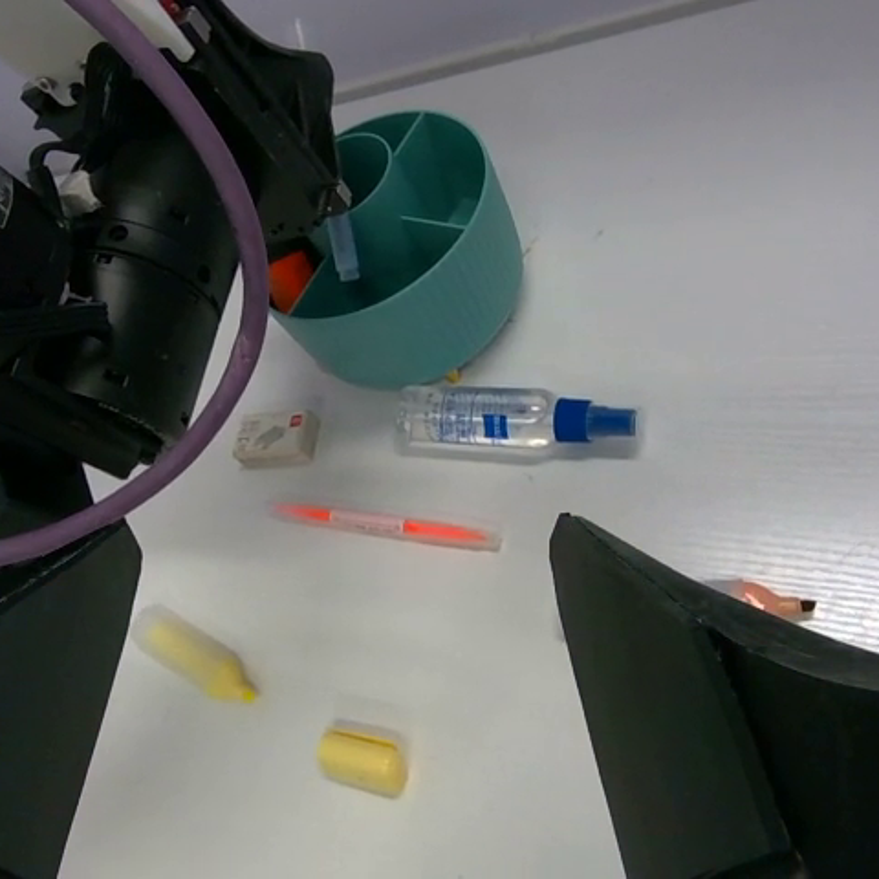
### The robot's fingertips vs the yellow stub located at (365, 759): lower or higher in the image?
Higher.

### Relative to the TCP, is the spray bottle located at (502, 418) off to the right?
Yes.

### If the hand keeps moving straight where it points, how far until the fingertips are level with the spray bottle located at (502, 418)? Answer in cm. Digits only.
16.9

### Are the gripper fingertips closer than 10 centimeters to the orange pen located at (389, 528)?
No.

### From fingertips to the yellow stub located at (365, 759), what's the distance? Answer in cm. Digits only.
22.2

